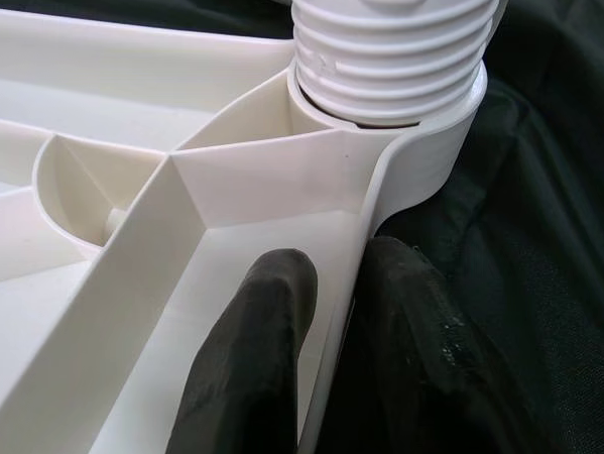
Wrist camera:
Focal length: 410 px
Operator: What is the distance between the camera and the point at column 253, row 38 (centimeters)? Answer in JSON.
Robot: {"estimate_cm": 13.3}
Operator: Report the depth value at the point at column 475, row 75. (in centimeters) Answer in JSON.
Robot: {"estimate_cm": 9.9}
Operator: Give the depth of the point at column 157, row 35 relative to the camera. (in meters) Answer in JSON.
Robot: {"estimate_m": 0.145}
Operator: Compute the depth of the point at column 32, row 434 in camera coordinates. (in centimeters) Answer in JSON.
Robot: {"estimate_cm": 8.3}
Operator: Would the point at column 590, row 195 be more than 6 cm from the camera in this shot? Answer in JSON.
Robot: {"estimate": true}
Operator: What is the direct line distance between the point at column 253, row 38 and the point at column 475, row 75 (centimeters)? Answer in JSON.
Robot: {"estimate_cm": 7.2}
